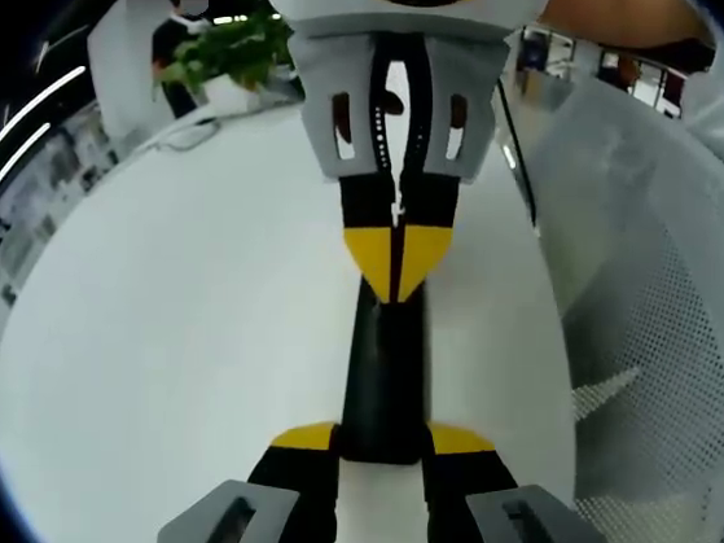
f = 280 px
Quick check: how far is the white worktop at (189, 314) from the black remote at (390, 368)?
It comes to 156 millimeters.
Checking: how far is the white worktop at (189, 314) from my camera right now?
Somewhere near 181 millimeters.
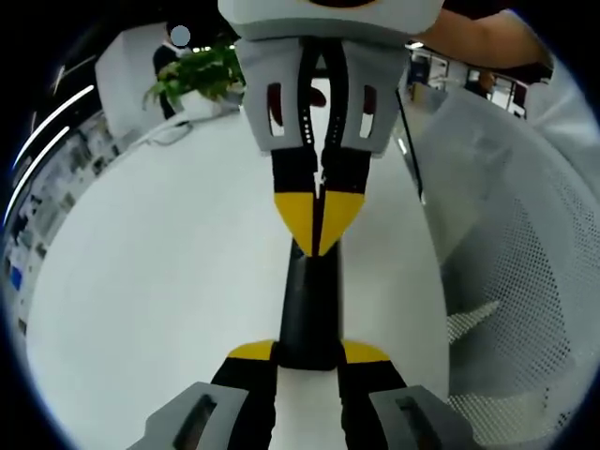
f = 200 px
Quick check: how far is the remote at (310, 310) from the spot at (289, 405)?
It comes to 73 millimeters.
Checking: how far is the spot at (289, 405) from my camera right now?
Somewhere near 100 millimeters.
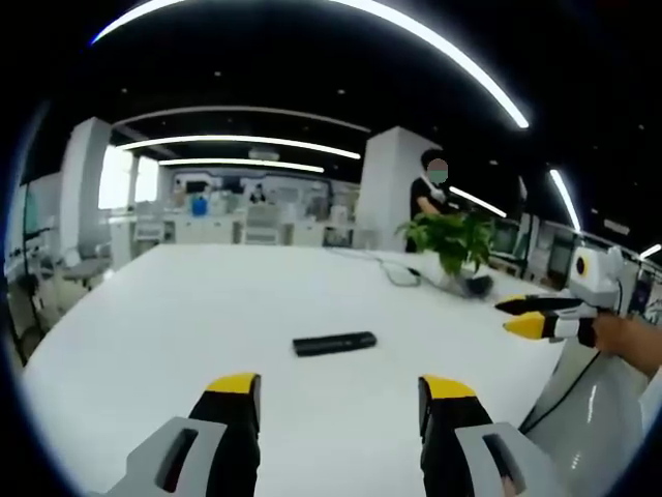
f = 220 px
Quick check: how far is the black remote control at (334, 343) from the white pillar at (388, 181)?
It comes to 3070 millimeters.
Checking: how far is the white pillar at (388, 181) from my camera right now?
Somewhere near 3010 millimeters.
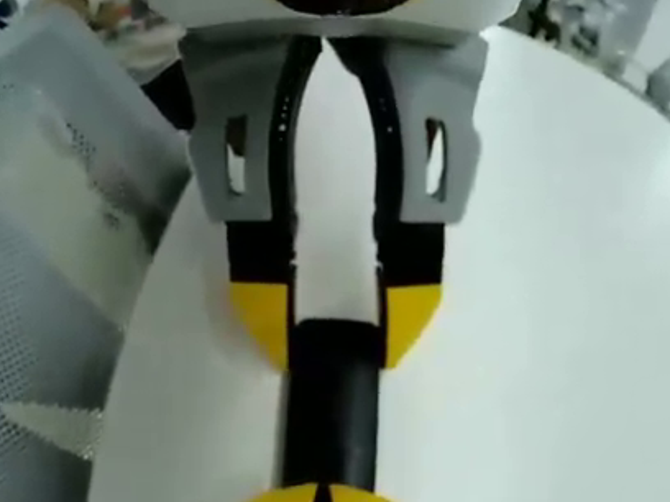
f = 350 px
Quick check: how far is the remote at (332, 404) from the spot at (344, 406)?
It comes to 5 millimeters.
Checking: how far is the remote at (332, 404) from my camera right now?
Somewhere near 135 millimeters.
